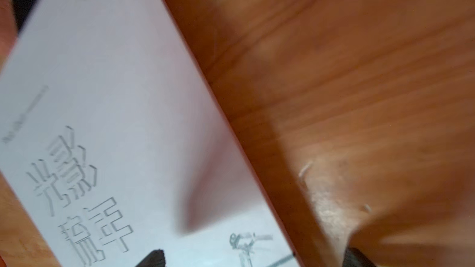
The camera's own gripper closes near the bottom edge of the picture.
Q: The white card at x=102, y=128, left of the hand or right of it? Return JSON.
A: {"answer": "left"}
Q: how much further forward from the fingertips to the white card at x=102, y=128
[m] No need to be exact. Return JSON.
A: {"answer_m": 0.05}
